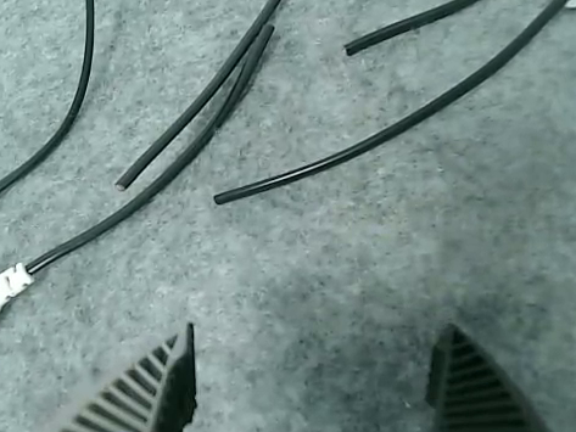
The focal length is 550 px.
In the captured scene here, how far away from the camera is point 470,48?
0.662 feet

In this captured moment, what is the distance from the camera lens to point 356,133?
195mm

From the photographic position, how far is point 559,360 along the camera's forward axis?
0.15 meters

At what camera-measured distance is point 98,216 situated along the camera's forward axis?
0.659ft

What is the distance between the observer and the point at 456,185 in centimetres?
18.0

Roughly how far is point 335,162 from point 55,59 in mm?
138

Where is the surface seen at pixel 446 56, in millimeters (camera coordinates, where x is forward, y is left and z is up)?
(202, -56, 56)

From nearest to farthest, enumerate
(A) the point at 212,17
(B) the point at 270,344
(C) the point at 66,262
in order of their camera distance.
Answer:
(B) the point at 270,344, (C) the point at 66,262, (A) the point at 212,17

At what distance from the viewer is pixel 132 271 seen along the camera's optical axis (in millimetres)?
187

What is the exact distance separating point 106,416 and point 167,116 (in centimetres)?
14.5

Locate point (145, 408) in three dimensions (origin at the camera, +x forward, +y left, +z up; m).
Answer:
(0.093, 0.025, -0.034)

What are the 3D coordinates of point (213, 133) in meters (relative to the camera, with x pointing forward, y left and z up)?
(0.206, 0.028, 0.031)

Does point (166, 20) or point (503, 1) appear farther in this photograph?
point (166, 20)

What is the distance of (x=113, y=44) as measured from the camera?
0.778 feet

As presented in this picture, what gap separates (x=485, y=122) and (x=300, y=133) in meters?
0.06

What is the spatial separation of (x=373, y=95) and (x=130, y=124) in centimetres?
9.4

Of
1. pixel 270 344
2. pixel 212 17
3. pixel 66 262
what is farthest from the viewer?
pixel 212 17

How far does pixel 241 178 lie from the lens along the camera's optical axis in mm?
195

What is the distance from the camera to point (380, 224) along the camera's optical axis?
17.8 cm

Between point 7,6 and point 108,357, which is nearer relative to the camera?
point 108,357

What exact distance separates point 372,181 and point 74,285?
0.358 ft

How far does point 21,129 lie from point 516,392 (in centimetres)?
20.9
